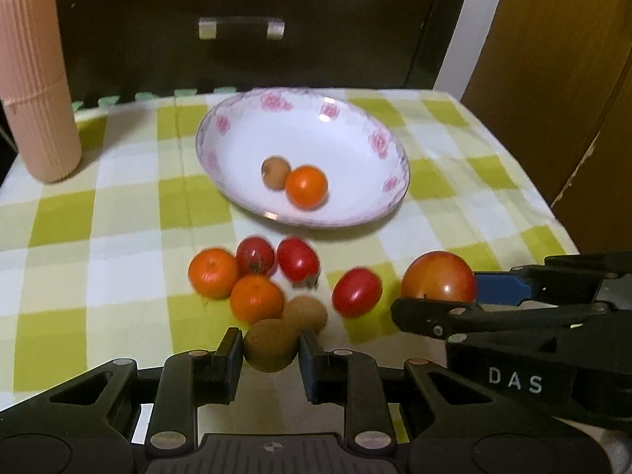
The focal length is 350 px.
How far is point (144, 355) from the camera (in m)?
0.194
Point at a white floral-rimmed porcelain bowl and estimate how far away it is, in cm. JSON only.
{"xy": [297, 125], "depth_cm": 32.7}
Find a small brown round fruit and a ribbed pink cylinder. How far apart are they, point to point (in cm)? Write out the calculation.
Small brown round fruit: pixel (269, 345), depth ~ 14.2 cm
Ribbed pink cylinder: pixel (29, 118), depth ~ 20.2 cm
Offset in the image plane ~ 23.3 cm
Depth offset = 20.2 - 14.2 = 6.0 cm
Straight-line distance = sqrt(offset in the image plane**2 + depth offset**2) = sqrt(23.3**2 + 6.0**2) = 24.1 cm
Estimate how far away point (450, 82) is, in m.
0.818
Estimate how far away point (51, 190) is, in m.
0.259
